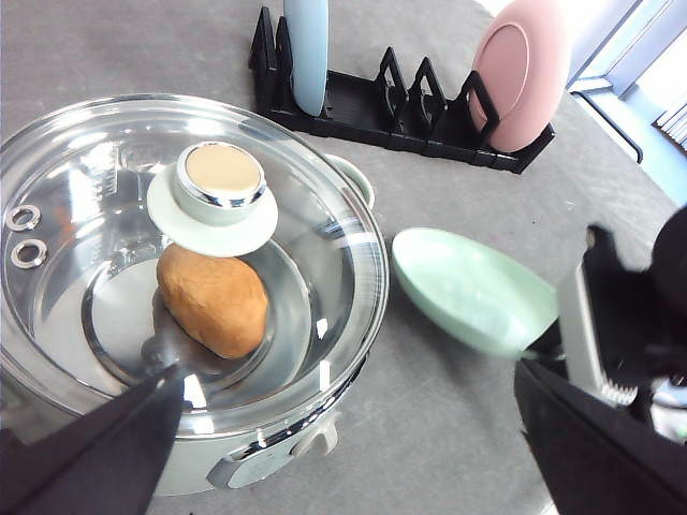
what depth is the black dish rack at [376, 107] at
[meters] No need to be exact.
about 0.69 meters
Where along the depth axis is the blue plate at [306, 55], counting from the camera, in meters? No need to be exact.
about 0.48 meters
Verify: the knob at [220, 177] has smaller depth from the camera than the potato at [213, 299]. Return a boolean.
true
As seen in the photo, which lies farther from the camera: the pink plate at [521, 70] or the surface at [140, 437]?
the pink plate at [521, 70]
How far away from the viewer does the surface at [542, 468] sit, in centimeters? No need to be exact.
about 11 centimeters
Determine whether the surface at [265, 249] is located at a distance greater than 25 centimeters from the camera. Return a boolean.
true
